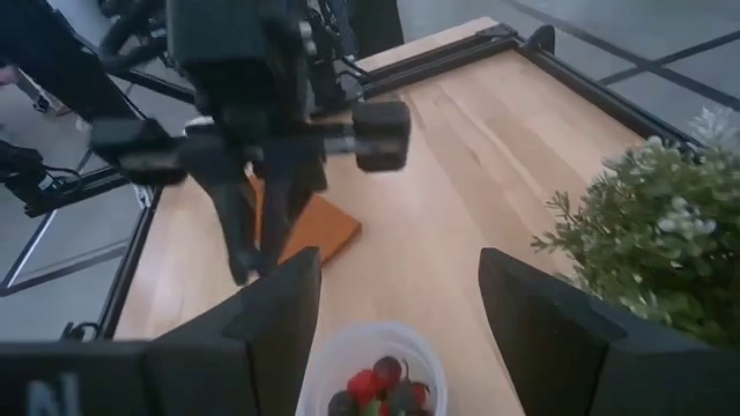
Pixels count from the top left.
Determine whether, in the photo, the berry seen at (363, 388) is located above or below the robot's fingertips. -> below
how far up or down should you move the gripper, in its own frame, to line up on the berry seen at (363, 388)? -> down 18.6 centimeters
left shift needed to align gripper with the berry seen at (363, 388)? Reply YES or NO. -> YES
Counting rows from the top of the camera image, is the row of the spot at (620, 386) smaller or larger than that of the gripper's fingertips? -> larger
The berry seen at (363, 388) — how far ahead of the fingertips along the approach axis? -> 13.2 centimeters
